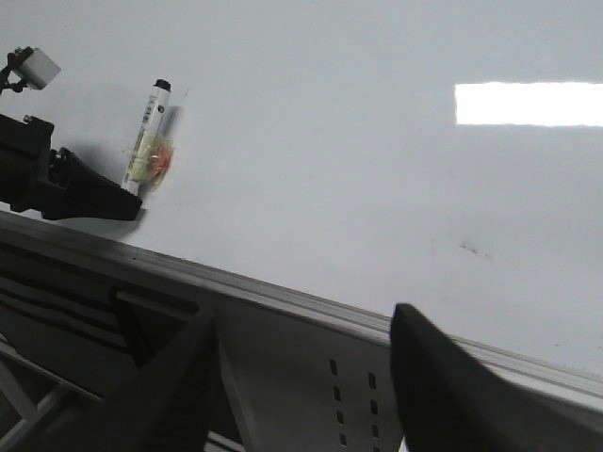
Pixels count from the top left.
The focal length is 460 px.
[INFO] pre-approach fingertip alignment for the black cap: 12.6 cm to the left, 3.6 cm up
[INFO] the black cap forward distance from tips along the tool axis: 33.5 cm
